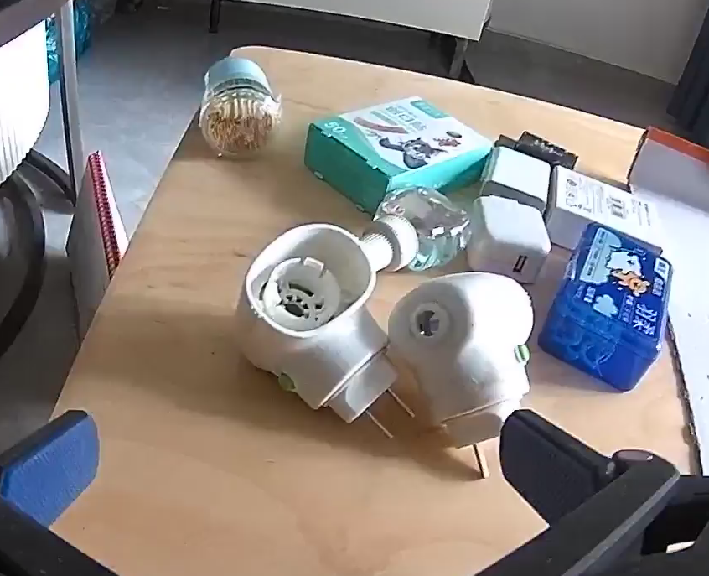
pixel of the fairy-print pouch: Can't see any fairy-print pouch
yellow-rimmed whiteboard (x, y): Not in this picture
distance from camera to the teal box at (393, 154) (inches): 13.8
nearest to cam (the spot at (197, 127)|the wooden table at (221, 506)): wooden table at (221, 506)
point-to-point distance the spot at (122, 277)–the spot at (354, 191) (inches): 5.5
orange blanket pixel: Not in frame
